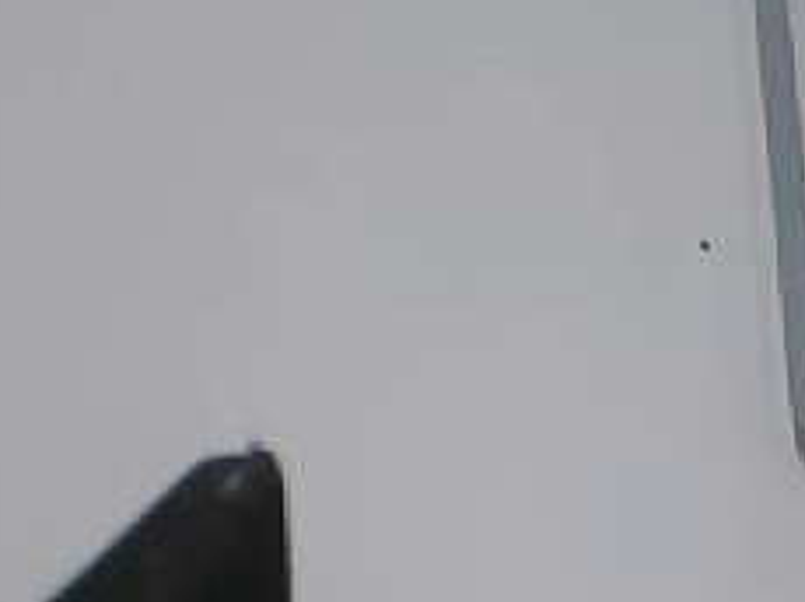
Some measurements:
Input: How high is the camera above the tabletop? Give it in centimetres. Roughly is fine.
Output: 34 cm
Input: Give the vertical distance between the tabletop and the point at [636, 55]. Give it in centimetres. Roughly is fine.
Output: 0 cm
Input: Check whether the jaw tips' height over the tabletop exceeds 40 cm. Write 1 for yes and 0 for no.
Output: 0
